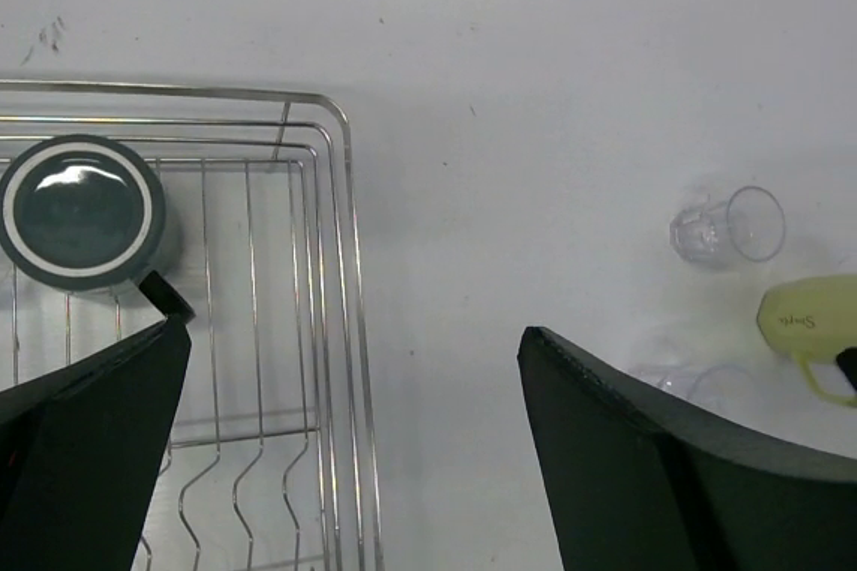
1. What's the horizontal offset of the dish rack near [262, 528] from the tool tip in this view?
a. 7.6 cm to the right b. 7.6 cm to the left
b
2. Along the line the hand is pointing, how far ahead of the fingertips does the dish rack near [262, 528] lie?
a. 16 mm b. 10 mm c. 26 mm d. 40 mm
d
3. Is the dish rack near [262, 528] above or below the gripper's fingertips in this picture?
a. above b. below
b
